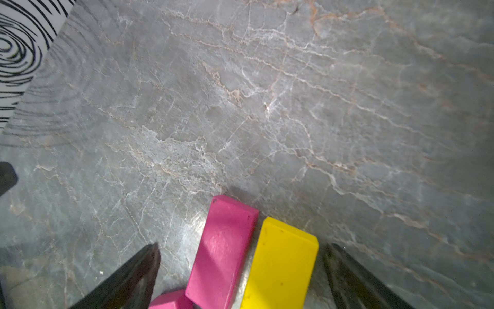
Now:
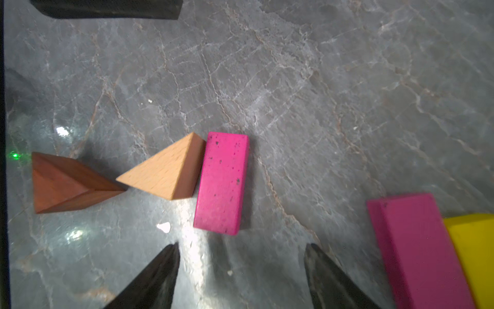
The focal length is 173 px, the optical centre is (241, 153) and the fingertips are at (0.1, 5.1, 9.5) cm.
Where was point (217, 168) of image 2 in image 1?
out of view
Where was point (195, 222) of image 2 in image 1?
out of view
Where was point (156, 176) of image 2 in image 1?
out of view
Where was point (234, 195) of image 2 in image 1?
out of view
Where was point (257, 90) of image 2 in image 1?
[180, 228]
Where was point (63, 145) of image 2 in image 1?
out of view
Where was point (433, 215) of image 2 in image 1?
out of view
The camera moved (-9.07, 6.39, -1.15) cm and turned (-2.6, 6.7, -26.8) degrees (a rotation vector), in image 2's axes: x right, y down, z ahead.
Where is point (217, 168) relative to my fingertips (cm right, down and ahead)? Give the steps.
Same point in image 1: out of view, so can't triangulate
Depth by eye ≈ 11.6 cm
Right of the camera = (x − centre x) × depth ÷ focal length = (217 − 241) × 11.6 ÷ 173 = -1.6 cm
Down from the camera = (y − centre y) × depth ÷ focal length = (168 − 153) × 11.6 ÷ 173 = 1.0 cm
From the fingertips = (right, down, depth) − fingertips = (-1.6, 1.0, 11.6) − (0.1, 5.1, 9.5) = (-1.7, -4.1, 2.1) cm
Between the fingers? no
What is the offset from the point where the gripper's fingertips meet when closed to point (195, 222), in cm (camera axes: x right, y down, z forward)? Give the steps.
Same point in image 1: out of view, so can't triangulate
Depth by eye ≈ 11.1 cm
Right of the camera ≈ -3.0 cm
Down from the camera ≈ 4.1 cm
From the fingertips = (right, down, depth) − fingertips = (-3.0, 4.1, 11.1) − (0.1, 5.1, 9.5) = (-3.1, -1.0, 1.6) cm
Between the fingers? no
